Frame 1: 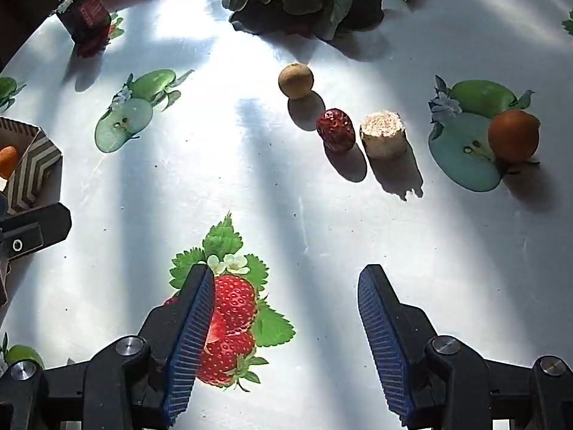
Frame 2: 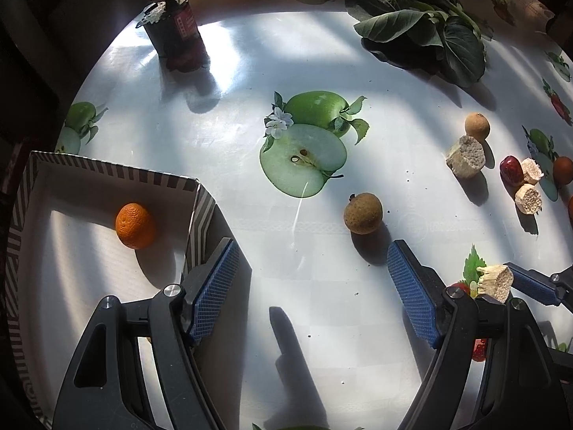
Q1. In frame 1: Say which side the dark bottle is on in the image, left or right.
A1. left

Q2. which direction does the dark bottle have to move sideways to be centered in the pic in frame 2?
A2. right

